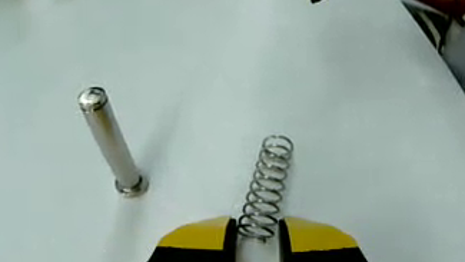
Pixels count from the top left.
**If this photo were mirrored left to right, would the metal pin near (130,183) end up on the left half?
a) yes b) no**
b

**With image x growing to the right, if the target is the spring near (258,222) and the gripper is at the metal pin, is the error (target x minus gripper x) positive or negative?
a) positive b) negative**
a

